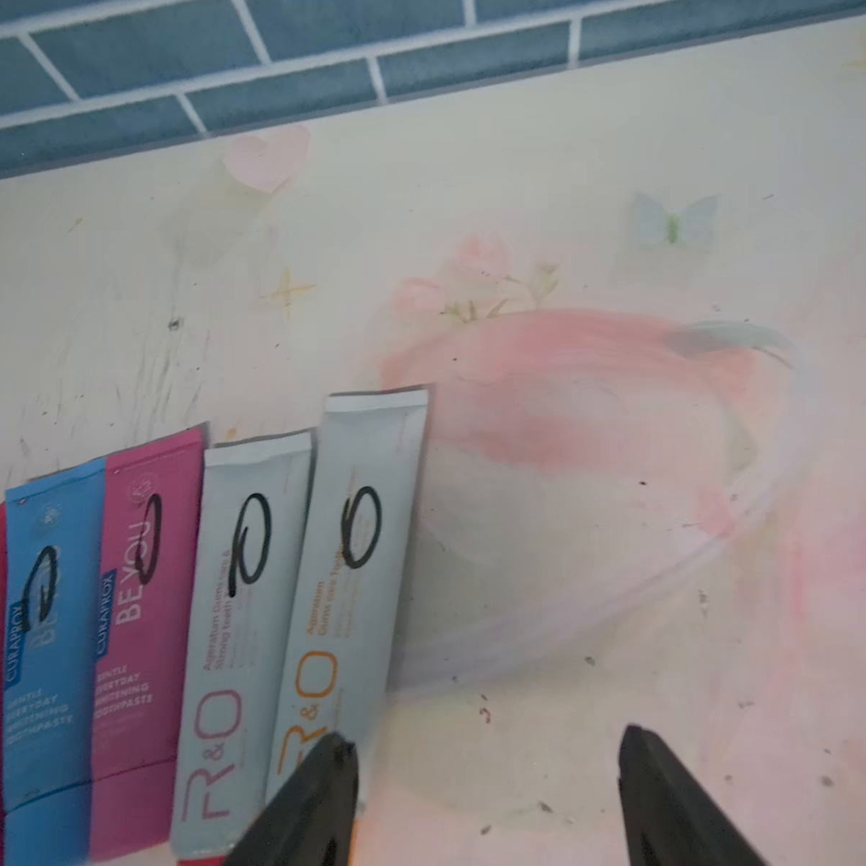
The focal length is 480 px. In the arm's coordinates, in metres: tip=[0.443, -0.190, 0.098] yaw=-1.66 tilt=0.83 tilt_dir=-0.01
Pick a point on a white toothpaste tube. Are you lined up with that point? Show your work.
White toothpaste tube: pixel (374, 425)
Spot straight below the gripper: (510, 691)
Error right in the image ~ -0.058 m
Error up in the image ~ 0.098 m
Image right, in the arm's axes = (cos(yaw), sin(yaw)) = (cos(-1.66), sin(-1.66)) = (-0.089, -0.996)
Image up, in the arm's axes = (-sin(yaw), cos(yaw)) = (0.996, -0.089)
Move = error right * image right + error up * image up = -0.058 * (-0.089, -0.996) + 0.098 * (0.996, -0.089) = (0.103, 0.049) m
Goal = tip + move = (0.443, -0.190) + (0.103, 0.049) = (0.546, -0.141) m
Length of the move = sqrt(0.103**2 + 0.049**2) = 0.114 m
Lined up (within 0.02 m)? 0.114 >= 0.02, so no
